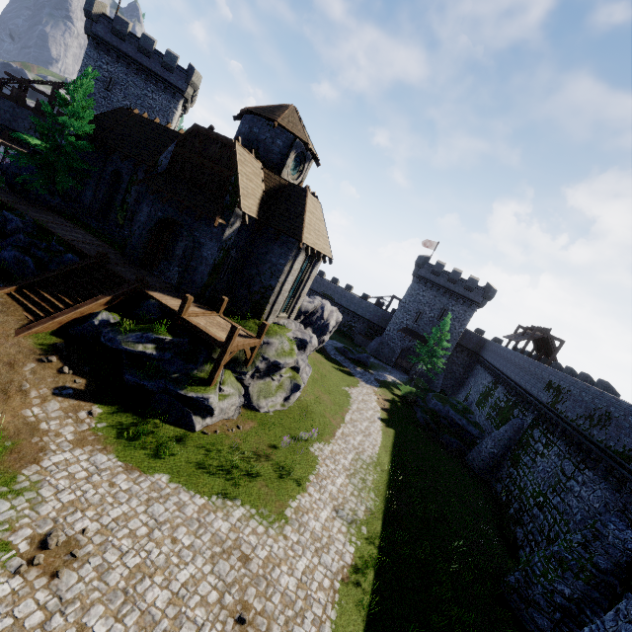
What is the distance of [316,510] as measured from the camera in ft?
44.3

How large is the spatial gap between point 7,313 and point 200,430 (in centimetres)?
917

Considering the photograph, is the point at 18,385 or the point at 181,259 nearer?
the point at 18,385

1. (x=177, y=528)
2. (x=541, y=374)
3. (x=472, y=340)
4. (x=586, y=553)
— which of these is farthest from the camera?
(x=472, y=340)

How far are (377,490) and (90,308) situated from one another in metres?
16.9

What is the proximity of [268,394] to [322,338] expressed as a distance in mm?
10333

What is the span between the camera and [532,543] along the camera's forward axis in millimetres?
17484

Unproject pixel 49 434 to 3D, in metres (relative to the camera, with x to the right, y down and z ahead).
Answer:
(-9.11, 4.07, 10.81)

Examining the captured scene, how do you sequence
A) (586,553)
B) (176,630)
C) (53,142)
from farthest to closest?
(53,142) → (586,553) → (176,630)

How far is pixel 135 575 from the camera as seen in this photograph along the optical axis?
8.30 meters

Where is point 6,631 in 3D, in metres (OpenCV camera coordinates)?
(-6.29, 6.41, 6.42)

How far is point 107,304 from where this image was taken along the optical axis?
591 inches

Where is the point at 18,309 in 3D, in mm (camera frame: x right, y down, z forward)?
(-12543, -270, 13312)

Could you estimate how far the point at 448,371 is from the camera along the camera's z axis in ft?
163

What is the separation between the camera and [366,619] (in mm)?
10164

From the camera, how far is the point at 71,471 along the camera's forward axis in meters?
10.1

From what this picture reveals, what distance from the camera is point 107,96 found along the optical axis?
35875 millimetres

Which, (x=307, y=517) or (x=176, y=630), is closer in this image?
(x=176, y=630)

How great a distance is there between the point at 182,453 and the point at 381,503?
10.1 meters

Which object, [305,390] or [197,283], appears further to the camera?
[305,390]

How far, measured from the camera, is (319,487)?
49.0ft

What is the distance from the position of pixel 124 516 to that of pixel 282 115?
22.3 metres

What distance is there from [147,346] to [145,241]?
827 centimetres
